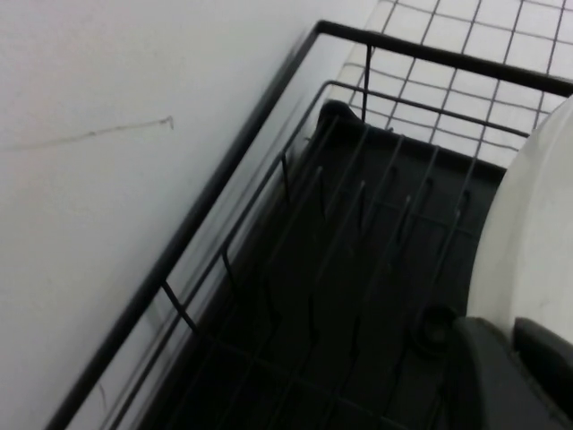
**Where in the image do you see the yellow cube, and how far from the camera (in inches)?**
I don't see any yellow cube in this image.

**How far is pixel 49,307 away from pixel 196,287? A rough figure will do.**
~5 inches.

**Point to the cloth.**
I can't tell, because I don't see any cloth.

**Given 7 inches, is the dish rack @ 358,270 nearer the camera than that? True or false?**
False.

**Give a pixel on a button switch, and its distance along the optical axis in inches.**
This image doesn't seem to have a button switch in it.

